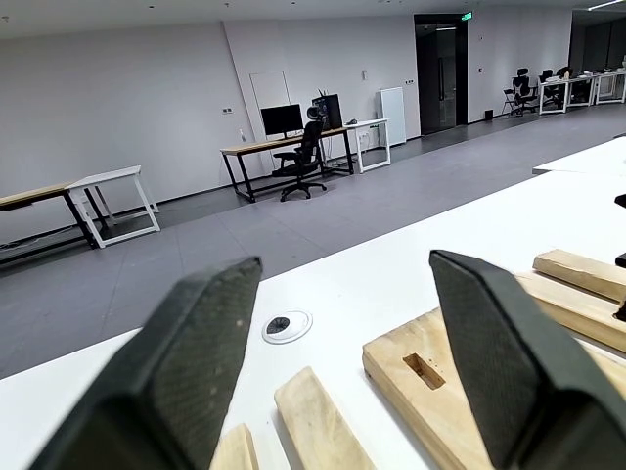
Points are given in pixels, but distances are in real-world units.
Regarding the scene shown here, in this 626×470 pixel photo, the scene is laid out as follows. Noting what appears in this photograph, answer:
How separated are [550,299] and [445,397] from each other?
0.573 ft

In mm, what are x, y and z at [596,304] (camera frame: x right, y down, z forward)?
(265, 52, 288)

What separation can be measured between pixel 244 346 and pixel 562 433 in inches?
2.87

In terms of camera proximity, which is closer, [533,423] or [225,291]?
[533,423]

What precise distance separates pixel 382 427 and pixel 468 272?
0.207m

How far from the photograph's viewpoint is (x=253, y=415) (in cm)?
26.1

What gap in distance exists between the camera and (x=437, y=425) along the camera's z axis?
7.90 inches

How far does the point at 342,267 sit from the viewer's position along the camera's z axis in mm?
490

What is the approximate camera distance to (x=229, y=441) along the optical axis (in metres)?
0.237

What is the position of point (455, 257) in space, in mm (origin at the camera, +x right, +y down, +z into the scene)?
(37, 2, 84)

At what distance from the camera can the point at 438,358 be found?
253mm

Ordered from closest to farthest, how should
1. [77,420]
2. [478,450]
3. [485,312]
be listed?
[77,420], [485,312], [478,450]

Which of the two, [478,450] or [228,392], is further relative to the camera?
[478,450]

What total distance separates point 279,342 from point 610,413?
329mm

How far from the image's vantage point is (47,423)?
0.964 feet

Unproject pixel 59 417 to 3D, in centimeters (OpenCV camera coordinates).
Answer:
(-27.3, 17.1, 29.9)

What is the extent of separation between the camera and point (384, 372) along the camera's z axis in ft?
0.810

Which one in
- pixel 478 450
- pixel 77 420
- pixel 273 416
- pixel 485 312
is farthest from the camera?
pixel 273 416

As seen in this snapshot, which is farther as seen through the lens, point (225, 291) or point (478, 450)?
point (478, 450)

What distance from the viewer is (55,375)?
359 millimetres

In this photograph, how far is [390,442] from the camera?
220mm

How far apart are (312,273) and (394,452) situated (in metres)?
0.300

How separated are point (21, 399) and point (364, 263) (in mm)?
465
